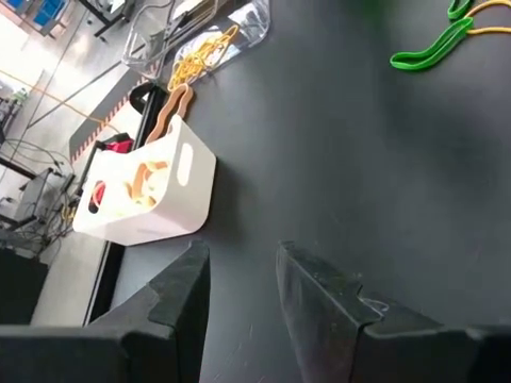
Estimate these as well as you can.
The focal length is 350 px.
How far laterally do the gripper fingers have to travel to be aligned with the white basket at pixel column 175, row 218 (m)? -> 0.06 left
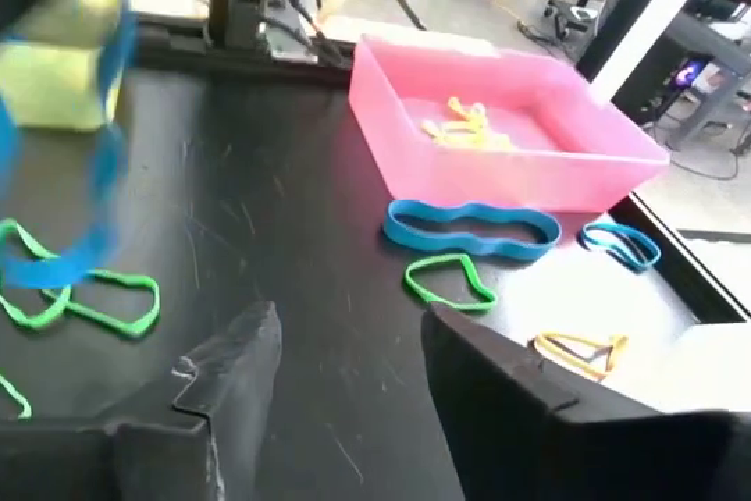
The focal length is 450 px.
How far laterally do the gripper fingers have to travel to be aligned with the pink basket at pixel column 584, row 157 (m)? -> 0.21 right
